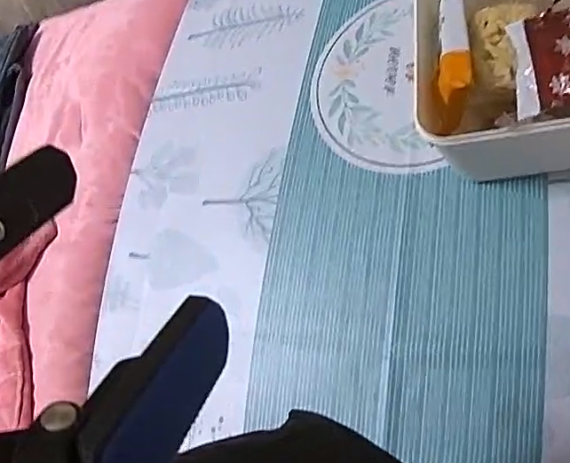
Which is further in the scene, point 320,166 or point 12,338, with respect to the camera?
point 12,338

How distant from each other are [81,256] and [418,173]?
0.573m

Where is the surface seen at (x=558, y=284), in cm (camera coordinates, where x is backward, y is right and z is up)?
(-33.9, 18.4, -4.1)

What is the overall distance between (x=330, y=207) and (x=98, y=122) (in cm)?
59.6

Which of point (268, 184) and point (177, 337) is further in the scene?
point (268, 184)

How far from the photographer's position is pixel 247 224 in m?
0.486

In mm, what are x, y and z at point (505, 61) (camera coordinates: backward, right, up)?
(-346, 153, 119)

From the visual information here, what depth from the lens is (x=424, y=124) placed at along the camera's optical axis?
1.094 ft

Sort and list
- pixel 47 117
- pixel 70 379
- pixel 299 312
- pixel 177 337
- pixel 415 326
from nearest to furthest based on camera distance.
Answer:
pixel 177 337
pixel 415 326
pixel 299 312
pixel 70 379
pixel 47 117

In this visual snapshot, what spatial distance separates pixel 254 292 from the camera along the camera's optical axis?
0.460m

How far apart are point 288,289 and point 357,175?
11.0 cm

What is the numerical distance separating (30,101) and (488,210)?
98.9 centimetres

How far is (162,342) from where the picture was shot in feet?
0.350

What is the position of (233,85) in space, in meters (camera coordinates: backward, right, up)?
(-0.556, -0.057, 0.148)

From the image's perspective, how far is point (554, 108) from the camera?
30.9 cm

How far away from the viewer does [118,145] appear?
0.843m

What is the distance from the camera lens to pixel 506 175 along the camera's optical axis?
370mm

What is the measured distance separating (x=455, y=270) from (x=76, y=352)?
1.922 ft

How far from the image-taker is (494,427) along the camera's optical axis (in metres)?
0.333

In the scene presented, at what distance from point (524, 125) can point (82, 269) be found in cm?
67.0

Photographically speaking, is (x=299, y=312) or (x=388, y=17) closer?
(x=299, y=312)

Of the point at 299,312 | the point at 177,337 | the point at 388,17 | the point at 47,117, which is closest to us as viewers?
the point at 177,337

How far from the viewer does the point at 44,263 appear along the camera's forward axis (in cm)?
83.6
